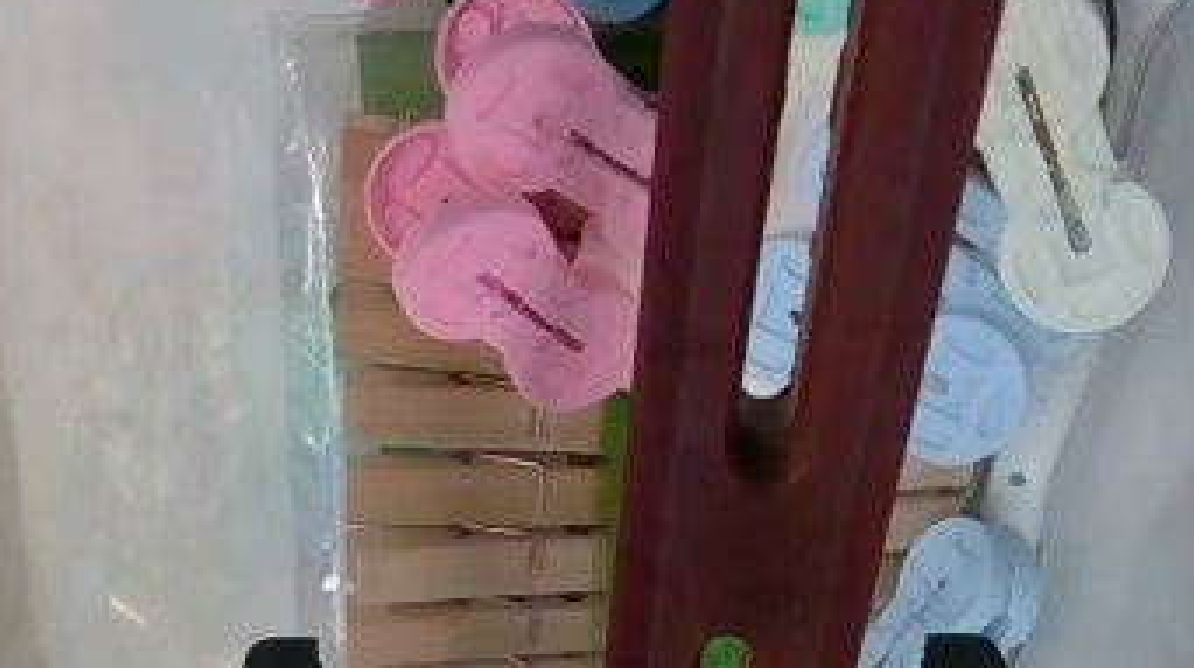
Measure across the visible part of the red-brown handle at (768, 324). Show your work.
True span ≈ 2.0 cm
Opposite edges: (641, 312), (927, 341)
Span in the image = sqrt((927 - 641)^2 + (341 - 312)^2) = 287 px
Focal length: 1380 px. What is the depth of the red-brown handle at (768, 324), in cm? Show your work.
Depth = focal length * true span / span in the image = 1380 * 2.0 / 287 = 9.6 cm
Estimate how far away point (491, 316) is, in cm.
21.7
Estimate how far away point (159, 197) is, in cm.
24.4
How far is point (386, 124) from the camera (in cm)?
22.7
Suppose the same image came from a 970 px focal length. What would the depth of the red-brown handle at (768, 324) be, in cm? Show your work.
Depth = focal length * true span / span in the image = 970 * 2.0 / 287 = 6.8 cm
